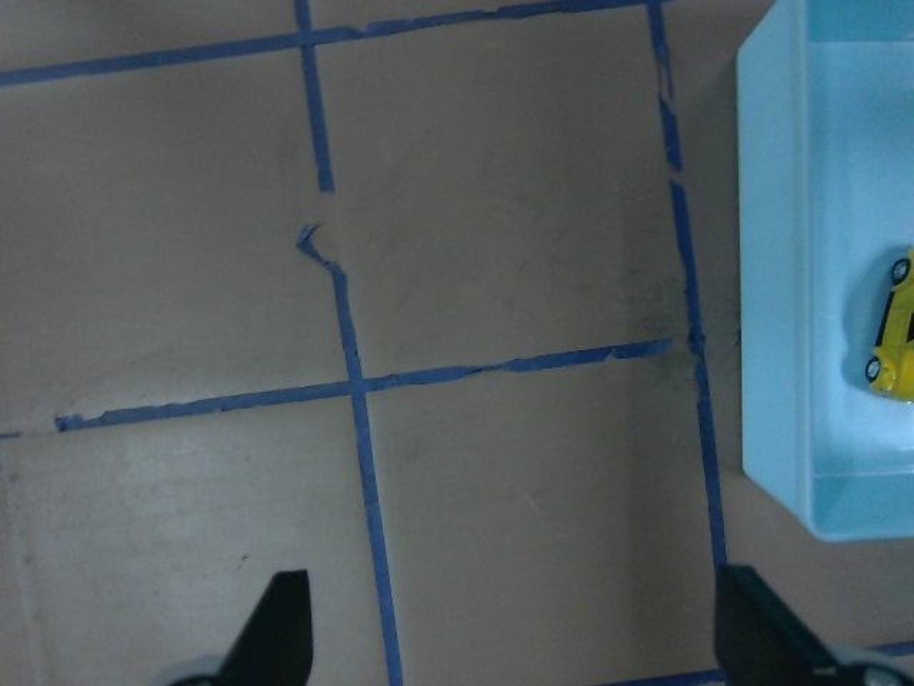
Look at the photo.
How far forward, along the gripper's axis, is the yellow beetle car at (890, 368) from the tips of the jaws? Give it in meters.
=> 0.278 meters
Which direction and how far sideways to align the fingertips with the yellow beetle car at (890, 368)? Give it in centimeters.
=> right by 27.2 centimeters
